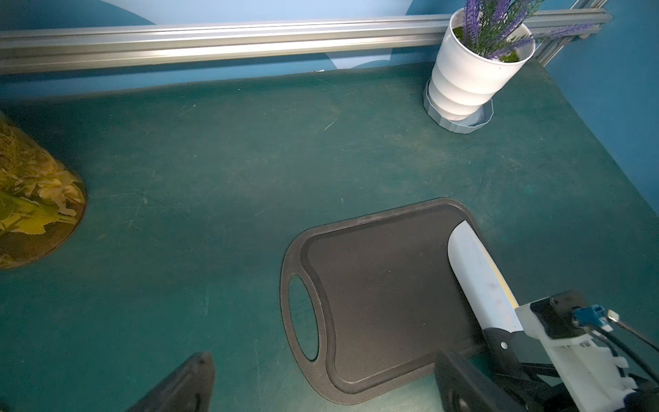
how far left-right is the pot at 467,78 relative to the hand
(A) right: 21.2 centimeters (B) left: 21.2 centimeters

(A)

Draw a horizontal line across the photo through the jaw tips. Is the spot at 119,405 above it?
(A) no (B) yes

(A)

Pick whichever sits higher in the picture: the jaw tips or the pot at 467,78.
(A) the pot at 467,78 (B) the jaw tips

(A)

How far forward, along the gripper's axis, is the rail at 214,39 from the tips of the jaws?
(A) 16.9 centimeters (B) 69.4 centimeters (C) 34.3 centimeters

(C)

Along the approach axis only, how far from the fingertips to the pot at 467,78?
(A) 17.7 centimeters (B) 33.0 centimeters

(B)

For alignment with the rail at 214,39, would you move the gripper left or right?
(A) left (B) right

(A)

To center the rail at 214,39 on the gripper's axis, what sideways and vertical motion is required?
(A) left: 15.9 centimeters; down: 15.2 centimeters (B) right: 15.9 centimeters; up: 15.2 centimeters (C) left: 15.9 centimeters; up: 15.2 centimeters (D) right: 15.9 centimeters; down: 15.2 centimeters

(C)

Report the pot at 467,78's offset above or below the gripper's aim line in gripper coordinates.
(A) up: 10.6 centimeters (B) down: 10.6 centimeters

(A)

